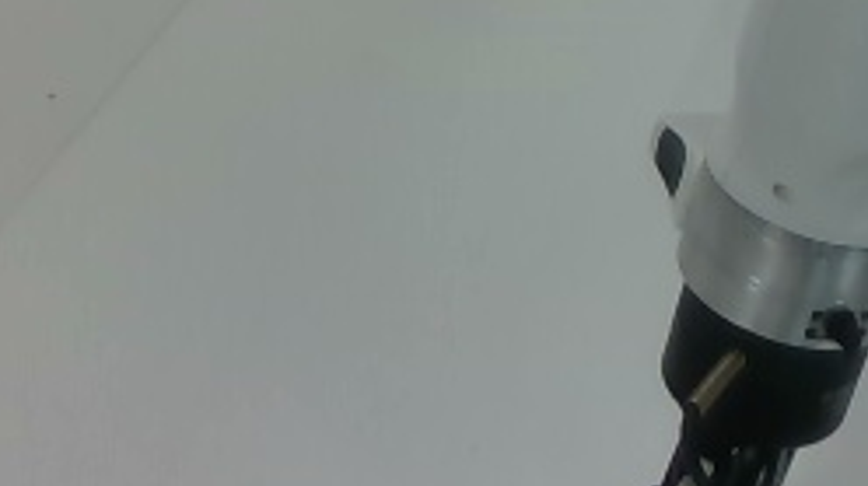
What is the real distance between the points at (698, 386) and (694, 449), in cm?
2.7
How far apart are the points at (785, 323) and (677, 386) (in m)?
0.066
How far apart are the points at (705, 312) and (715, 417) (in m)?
0.040
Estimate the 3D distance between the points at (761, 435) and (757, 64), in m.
0.150
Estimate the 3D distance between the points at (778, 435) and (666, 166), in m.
0.114
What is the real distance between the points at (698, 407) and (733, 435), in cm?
1.7
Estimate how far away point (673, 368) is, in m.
0.814
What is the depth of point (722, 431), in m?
0.801
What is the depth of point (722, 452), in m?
0.805
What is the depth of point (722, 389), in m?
0.794
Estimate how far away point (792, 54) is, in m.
0.720
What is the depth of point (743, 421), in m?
0.796
